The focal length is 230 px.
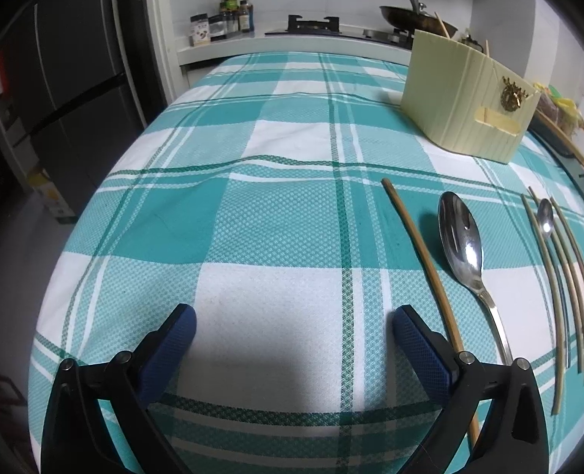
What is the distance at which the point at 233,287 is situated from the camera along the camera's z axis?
0.12m

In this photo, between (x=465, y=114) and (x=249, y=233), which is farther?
(x=465, y=114)

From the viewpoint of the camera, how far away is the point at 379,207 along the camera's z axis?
0.15 meters

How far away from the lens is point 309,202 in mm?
153

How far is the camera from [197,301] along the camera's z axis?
0.11m

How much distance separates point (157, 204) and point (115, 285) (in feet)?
0.23

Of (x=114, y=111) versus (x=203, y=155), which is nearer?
(x=203, y=155)

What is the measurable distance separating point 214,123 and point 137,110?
0.58 m

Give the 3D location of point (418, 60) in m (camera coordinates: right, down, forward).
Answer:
(0.151, -0.214, 0.191)

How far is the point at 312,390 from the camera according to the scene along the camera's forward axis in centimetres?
8.7

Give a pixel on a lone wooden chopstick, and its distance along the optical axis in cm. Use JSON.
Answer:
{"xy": [421, 251], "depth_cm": 12.8}

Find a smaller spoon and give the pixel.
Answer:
[545, 219]

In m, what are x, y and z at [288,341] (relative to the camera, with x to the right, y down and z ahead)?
(-0.001, 0.049, 0.101)

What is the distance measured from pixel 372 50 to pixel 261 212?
628 millimetres

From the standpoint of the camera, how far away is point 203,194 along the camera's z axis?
0.16m

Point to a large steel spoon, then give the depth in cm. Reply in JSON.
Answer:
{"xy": [464, 248], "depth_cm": 11.2}

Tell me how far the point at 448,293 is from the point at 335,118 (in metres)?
0.21

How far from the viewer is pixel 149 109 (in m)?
0.55

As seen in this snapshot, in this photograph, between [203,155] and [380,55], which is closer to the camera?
[203,155]

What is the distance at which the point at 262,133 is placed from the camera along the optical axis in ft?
0.69

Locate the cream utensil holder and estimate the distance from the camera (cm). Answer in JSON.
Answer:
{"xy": [458, 114], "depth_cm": 17.0}

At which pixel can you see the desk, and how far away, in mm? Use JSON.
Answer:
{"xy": [280, 149], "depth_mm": 192}
